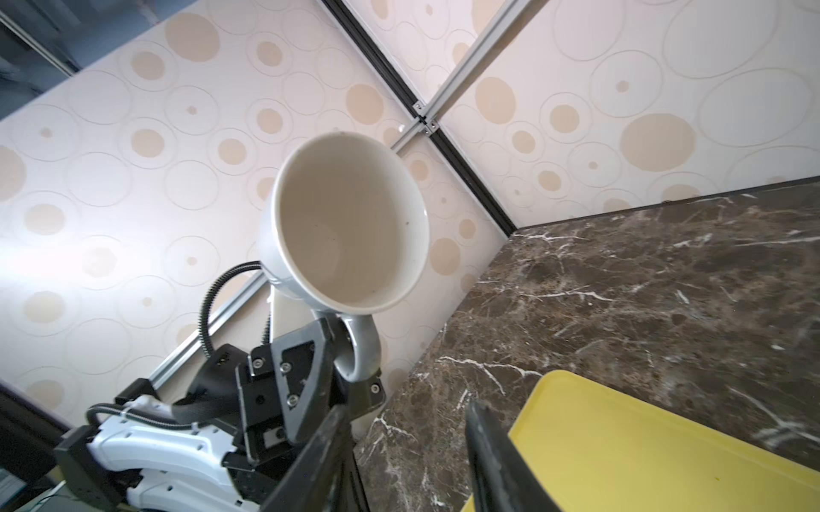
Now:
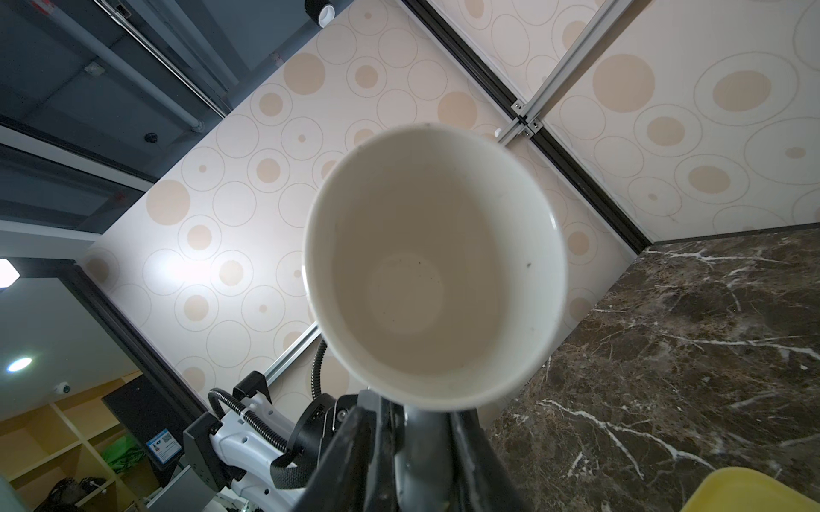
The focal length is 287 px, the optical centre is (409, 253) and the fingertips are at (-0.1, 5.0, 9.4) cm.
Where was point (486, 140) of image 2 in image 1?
[388, 141]
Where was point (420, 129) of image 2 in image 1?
[338, 136]
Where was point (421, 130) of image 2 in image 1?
[339, 137]
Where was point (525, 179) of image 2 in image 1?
[409, 178]
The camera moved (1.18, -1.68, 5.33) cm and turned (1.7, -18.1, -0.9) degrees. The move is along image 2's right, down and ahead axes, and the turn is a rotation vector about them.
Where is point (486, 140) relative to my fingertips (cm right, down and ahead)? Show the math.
Match in image 1: (388, 141)
Lens distortion: small
Corrected for the turn = (388, 141) rotated by (-1.7, 18.1, 0.9) degrees = (482, 148)
Disparity in y = 148 − 140 = 8 px, too small to triangulate
Estimated depth ≈ 9.1 cm
Right of the camera ≈ 2.4 cm
Down from the camera ≈ -3.3 cm
Offset = (right, down, depth) − fingertips = (2.4, -3.3, 9.1) − (-0.1, 5.0, 9.4) = (2.5, -8.3, -0.3) cm
Between the fingers? no
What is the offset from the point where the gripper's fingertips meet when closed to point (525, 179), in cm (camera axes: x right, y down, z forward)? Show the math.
Match in image 1: (409, 178)
Lens distortion: small
Corrected for the turn = (409, 178) rotated by (-1.7, 18.1, 0.9) degrees = (504, 184)
Disparity in x = 504 − 525 = -21 px
Pixels from centre = 504 − 409 = 95 px
Depth = (focal length × move right − pixels from centre × move ahead) / disparity = (287 × 1.18 − 95 × 5.33) / (-21) = (338.66 − 506.35) / (-21) = -167.69 / (-21) = 8.0 cm
Right of the camera ≈ 3.2 cm
Down from the camera ≈ -1.9 cm
Offset = (right, down, depth) − fingertips = (3.2, -1.9, 8.0) − (-0.1, 5.0, 9.4) = (3.3, -6.9, -1.4) cm
Between the fingers? no
